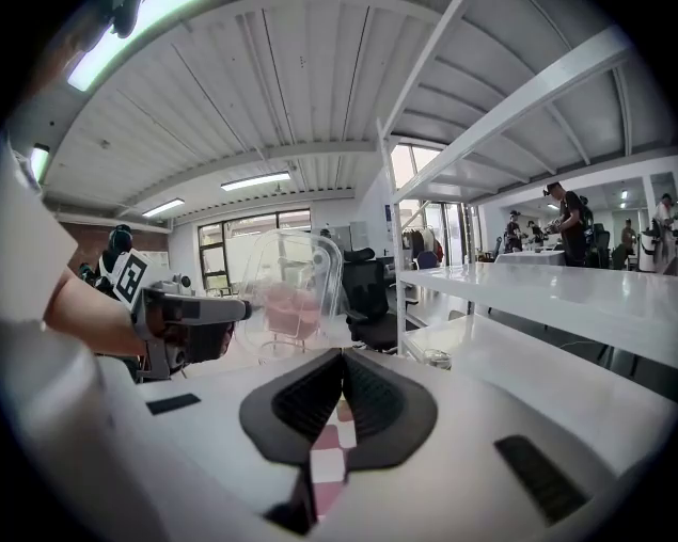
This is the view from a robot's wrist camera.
Prompt: Which is nearest the camera out of point (479, 291) and point (203, 281)?
Response: point (479, 291)

Prompt: In the actual world, point (203, 281) is how far from point (481, 255)? (in m) Number only.
Response: 8.38

Prompt: What's the spatial distance between point (479, 291) and point (384, 147)? (in m) Number only.
Response: 0.89

Prompt: Between point (305, 153) and point (238, 191), how far is it? (in m) Number only.
Response: 2.15

Prompt: Point (238, 191) is further than point (305, 153) by how much? (in m) Number only.
Response: 1.15

Prompt: What is the distance between the camera and point (481, 255)? (in m) Number only.
Response: 4.11

Prompt: Identify whichever of point (384, 147) and point (229, 232) lies farther from the camera.
Response: point (229, 232)

